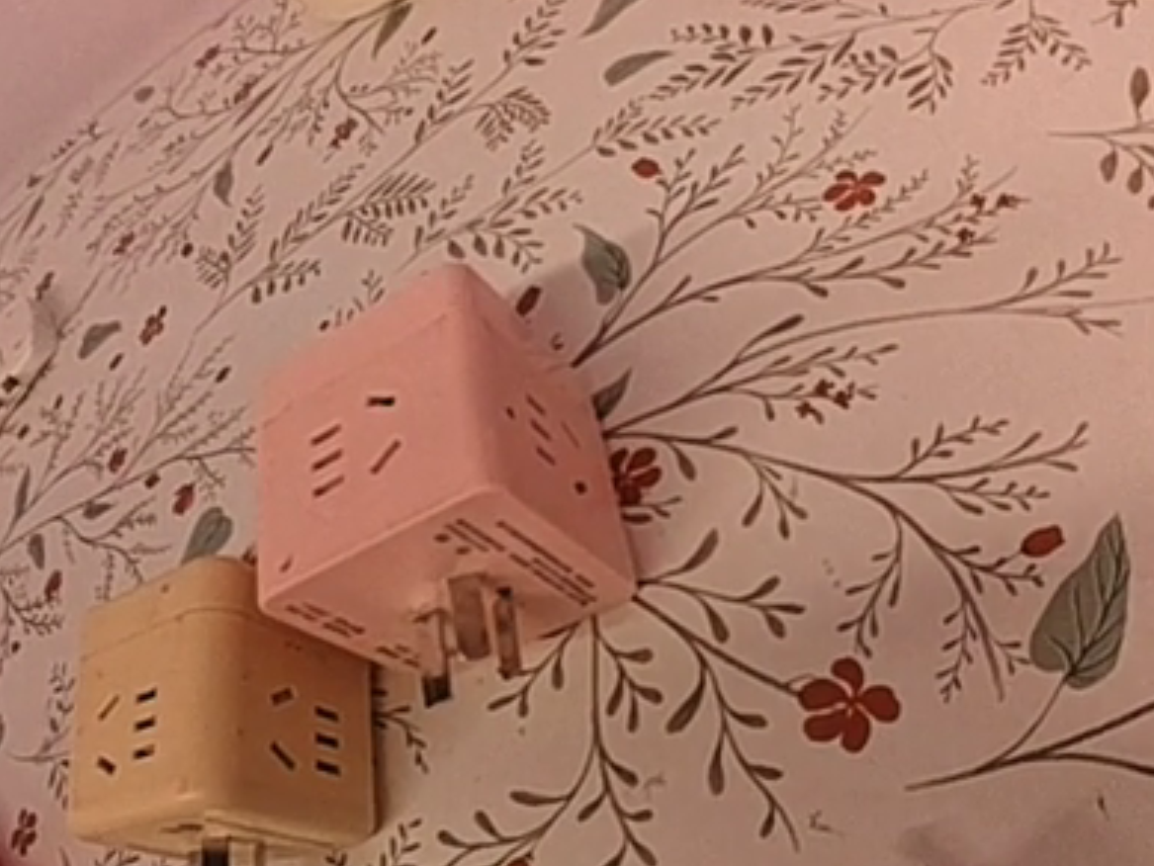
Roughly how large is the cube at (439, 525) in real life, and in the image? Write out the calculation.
True span ≈ 7.9 cm
Edge pixels: (327, 333), (515, 656)
Apparent span = sqrt((515 - 327)^2 + (656 - 333)^2) = 374 px
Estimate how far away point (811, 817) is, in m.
0.185
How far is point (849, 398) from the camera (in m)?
0.211
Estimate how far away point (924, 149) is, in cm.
22.3
